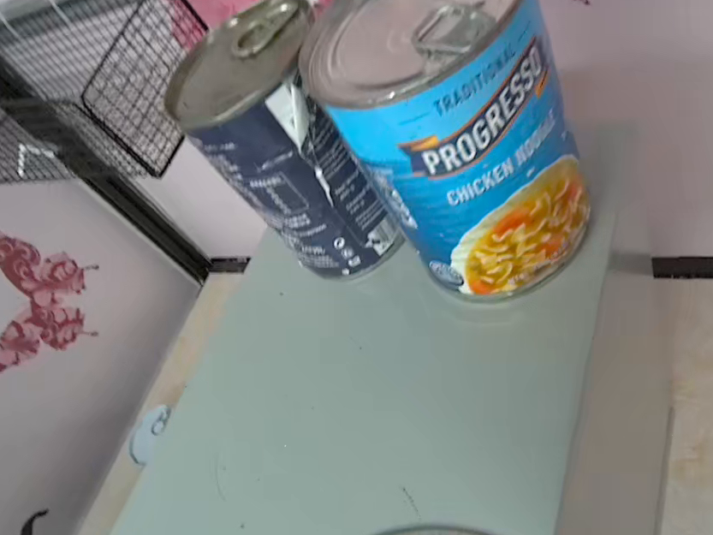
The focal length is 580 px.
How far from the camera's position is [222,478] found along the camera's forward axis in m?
0.28

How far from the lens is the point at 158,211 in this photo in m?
0.96

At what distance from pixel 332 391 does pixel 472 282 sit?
0.08 meters

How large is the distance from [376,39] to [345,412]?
14.7cm

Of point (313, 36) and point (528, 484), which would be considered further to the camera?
point (313, 36)

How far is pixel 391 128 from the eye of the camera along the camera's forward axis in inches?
7.34

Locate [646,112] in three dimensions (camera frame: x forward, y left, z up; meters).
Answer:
(0.515, -0.272, 0.135)

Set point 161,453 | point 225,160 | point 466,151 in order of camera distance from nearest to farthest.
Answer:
point 466,151 → point 225,160 → point 161,453

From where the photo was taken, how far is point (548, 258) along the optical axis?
0.764 feet

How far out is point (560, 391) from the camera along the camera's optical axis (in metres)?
0.21

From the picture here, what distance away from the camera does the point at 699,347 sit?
52.9cm

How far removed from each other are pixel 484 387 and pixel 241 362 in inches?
5.45

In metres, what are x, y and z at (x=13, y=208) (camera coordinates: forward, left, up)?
(0.822, 0.437, 0.068)

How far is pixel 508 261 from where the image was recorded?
22.8 cm

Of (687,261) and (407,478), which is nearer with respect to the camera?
(407,478)

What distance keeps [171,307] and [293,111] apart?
2.718 ft

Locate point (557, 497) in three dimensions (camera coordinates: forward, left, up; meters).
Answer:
(0.192, -0.072, -0.076)

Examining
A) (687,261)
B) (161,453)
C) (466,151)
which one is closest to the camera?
(466,151)

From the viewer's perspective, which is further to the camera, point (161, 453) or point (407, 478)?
point (161, 453)

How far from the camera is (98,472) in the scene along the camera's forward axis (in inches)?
35.48

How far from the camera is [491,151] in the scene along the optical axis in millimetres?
192

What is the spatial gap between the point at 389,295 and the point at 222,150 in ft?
0.32

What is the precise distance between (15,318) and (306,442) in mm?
696
